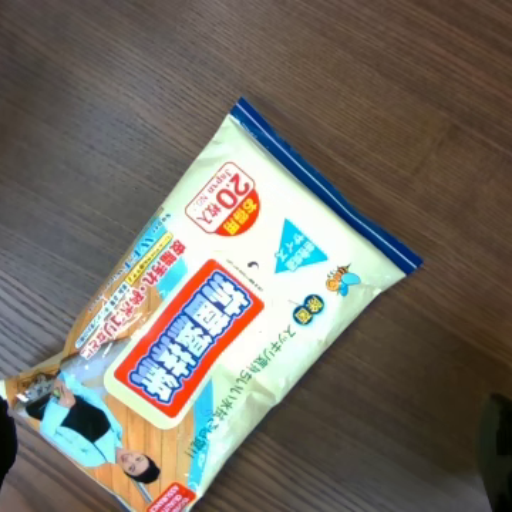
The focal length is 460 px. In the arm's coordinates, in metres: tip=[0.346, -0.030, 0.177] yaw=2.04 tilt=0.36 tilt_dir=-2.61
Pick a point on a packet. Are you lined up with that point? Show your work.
Packet: pixel (255, 265)
Going straight down, the gripper lands at: (249, 290)
Error right in the image ≈ 0.003 m
Error up in the image ≈ 0.014 m
Image right, in the arm's axes = (cos(yaw), sin(yaw)) = (cos(2.04), sin(2.04)) = (-0.452, 0.892)
Image up, in the arm's axes = (-sin(yaw), cos(yaw)) = (-0.892, -0.452)
Move = error right * image right + error up * image up = 0.003 * (-0.452, 0.892) + 0.014 * (-0.892, -0.452) = (-0.014, -0.004) m
Target = tip + move = (0.346, -0.030) + (-0.014, -0.004) = (0.332, -0.034) m
Length of the move = sqrt((-0.014)^2 + (-0.004)^2) = 0.015 m
Lined up (within 0.02 m)? 0.015 < 0.02, so yes
